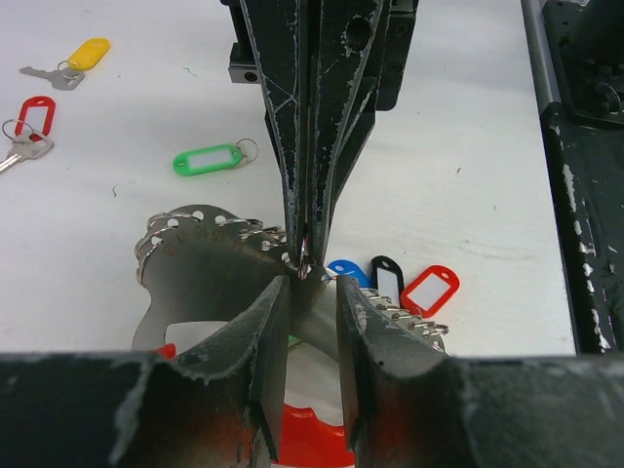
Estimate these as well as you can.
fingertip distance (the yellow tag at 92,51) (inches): 12.6
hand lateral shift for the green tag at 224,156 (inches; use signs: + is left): 2.5
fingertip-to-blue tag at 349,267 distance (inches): 3.5
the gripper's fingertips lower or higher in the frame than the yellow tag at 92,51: lower
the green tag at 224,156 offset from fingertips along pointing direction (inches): 5.4
